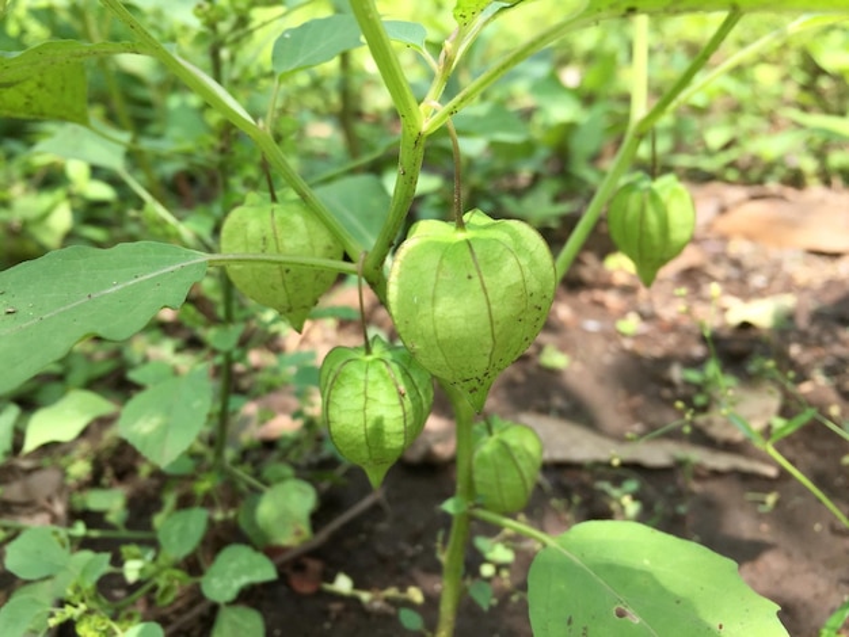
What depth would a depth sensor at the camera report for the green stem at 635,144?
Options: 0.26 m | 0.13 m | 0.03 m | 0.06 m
0.26 m

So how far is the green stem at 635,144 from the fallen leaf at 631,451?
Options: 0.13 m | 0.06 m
0.13 m

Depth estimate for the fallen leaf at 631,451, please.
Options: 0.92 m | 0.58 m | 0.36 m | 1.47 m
0.36 m

